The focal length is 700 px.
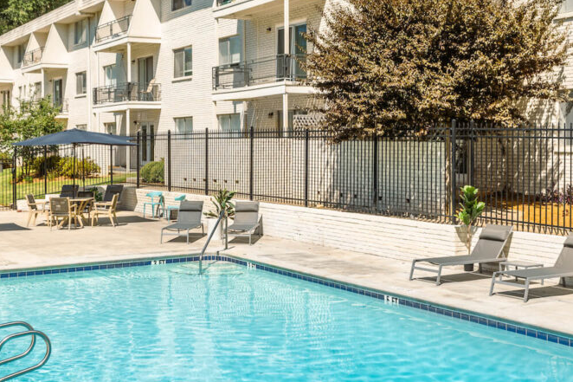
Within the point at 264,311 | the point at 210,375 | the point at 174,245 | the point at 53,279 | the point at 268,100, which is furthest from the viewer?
the point at 268,100

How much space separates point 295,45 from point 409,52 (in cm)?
1007

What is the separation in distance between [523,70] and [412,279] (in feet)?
20.5

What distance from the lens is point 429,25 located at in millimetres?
14664

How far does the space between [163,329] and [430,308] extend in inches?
151

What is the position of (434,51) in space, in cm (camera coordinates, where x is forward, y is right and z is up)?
(1504, 318, 300)

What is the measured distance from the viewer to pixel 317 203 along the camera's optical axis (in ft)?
57.4

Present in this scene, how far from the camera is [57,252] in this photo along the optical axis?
14694 mm

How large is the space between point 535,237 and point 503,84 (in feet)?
15.1

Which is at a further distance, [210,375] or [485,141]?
[485,141]

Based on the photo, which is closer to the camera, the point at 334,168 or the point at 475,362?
the point at 475,362

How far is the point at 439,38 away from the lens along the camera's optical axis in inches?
588

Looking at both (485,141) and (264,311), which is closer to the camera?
(264,311)

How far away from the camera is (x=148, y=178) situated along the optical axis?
26530mm

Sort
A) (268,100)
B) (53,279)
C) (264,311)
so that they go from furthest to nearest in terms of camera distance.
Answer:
(268,100), (53,279), (264,311)

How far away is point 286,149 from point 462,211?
6346mm

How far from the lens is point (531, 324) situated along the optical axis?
8.82 m

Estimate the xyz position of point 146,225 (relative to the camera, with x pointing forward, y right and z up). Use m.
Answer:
(20.32, -4.11, -1.02)

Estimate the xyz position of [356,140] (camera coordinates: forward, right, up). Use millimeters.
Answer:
(16082, 1604, 1159)

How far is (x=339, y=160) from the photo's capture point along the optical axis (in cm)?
1680

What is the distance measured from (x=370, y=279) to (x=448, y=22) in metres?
6.25

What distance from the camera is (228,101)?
2731cm

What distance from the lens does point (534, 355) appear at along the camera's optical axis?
8.40m
